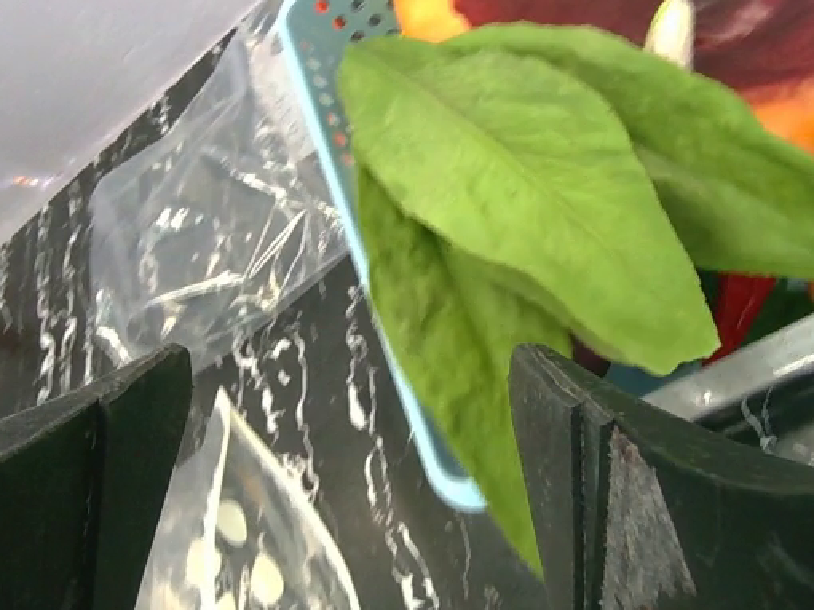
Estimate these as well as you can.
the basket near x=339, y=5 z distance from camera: 0.36 meters
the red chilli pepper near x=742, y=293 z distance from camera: 0.23 meters
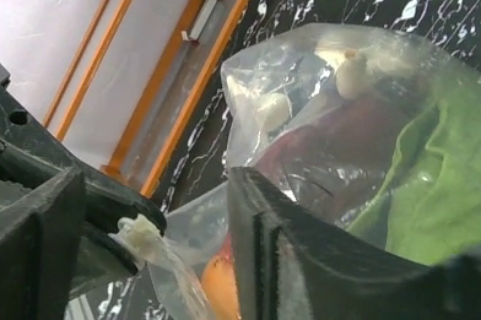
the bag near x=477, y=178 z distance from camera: 0.23 meters
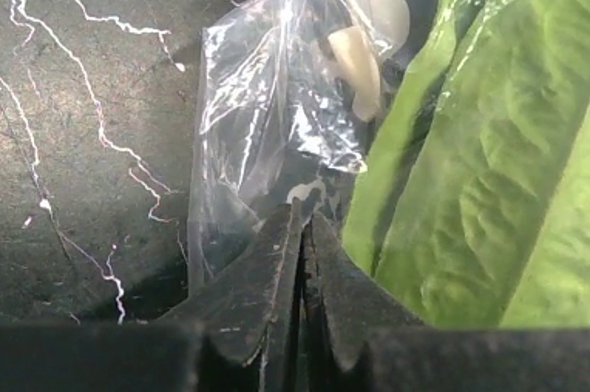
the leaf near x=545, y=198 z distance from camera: 0.14 meters
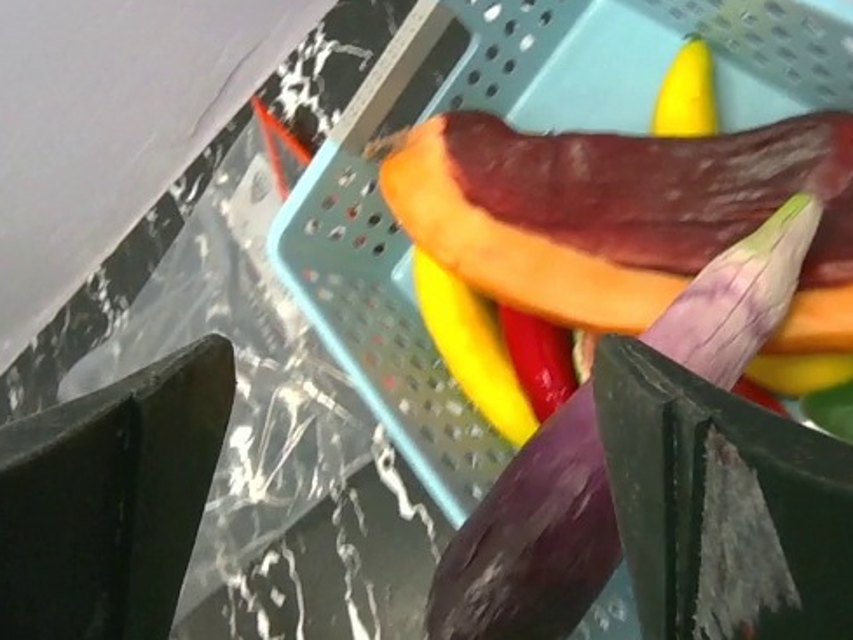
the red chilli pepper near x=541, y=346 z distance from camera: 0.28 meters
